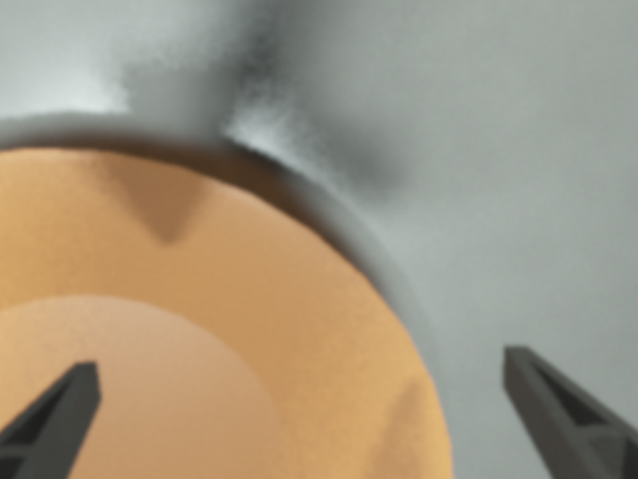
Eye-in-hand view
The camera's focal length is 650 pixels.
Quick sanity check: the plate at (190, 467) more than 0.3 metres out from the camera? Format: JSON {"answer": false}
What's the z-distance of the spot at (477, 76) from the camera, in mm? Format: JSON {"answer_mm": 180}
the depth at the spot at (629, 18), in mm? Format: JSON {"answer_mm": 179}
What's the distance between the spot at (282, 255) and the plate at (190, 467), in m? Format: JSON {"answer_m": 0.079}
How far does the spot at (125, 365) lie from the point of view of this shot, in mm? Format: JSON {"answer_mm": 192}
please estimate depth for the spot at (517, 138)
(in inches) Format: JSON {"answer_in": 7.3}
